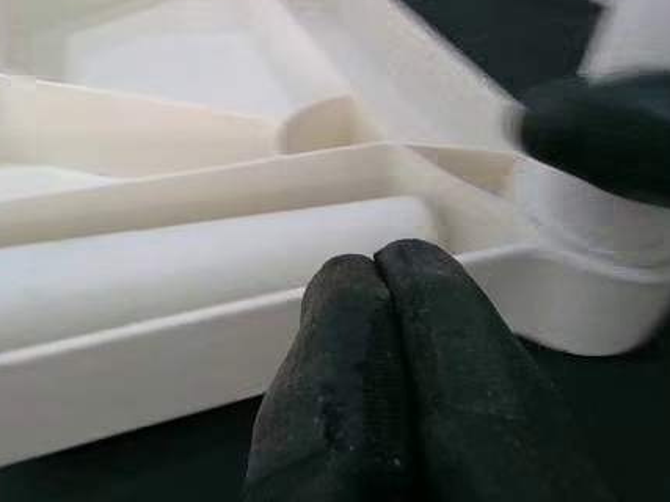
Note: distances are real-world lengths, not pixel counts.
<question>For the log: distance between point (x=196, y=400) and point (x=203, y=228)? Say it as you would aloud.</question>
<answer>four centimetres</answer>
<question>how far away is point (x=422, y=427) from the camera in this shot
Say it as you would aloud.</question>
<answer>six centimetres</answer>
<question>distance from camera to point (x=102, y=402)? Say it as you would aloud.</question>
<answer>fifteen centimetres</answer>
<question>Roughly how far is point (x=506, y=239) from point (x=76, y=157) in the actual scene? Say it as you would aloud.</question>
<answer>fifteen centimetres</answer>
<question>How far away does point (x=506, y=239) sit from the point where this was shot? Say it as you would aloud.</question>
<answer>eighteen centimetres</answer>
<question>What's the range from the camera to point (x=76, y=157)? Say it as you would aloud.</question>
<answer>twenty-three centimetres</answer>
<question>depth of point (x=196, y=400)
Say it as you would aloud.</question>
<answer>sixteen centimetres</answer>
